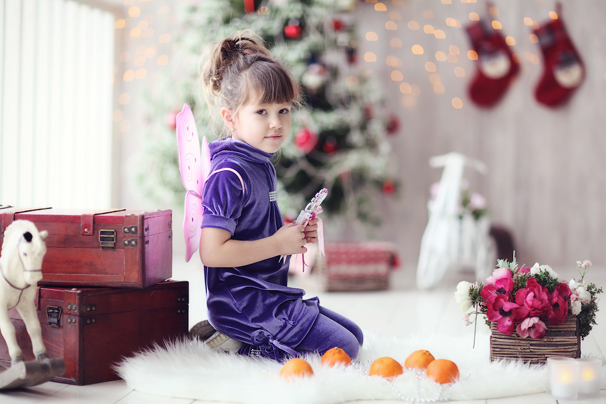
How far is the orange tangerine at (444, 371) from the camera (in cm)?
266.0
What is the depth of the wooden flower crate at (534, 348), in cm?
273.9
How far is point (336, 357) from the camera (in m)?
2.728
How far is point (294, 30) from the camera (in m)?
3.984
